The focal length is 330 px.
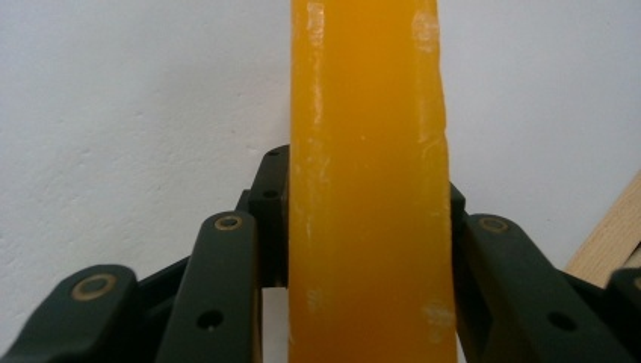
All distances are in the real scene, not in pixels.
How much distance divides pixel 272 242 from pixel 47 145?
10.2cm

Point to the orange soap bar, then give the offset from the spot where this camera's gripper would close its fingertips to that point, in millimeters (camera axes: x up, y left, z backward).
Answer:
[371, 182], offset (2, -1, 40)

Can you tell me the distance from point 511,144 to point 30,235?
18.7 centimetres

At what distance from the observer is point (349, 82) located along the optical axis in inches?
2.92

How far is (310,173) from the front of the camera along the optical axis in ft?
0.237

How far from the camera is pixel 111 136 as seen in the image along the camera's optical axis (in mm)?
124

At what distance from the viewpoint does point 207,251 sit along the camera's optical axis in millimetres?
67

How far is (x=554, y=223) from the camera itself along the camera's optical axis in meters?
0.131

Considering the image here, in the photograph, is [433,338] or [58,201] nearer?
[433,338]

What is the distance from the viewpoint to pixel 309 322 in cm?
6.7

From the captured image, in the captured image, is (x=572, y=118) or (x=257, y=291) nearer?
(x=257, y=291)

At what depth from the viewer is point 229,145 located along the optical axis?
12.6cm

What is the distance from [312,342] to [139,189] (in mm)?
91

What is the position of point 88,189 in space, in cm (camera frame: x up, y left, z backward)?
(-0.3, 8.6, -12.1)

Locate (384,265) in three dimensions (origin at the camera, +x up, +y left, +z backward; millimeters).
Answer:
(-18, -13, -69)

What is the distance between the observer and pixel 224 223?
0.078m

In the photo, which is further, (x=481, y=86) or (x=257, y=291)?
(x=481, y=86)

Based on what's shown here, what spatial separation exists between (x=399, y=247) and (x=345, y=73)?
0.040 m
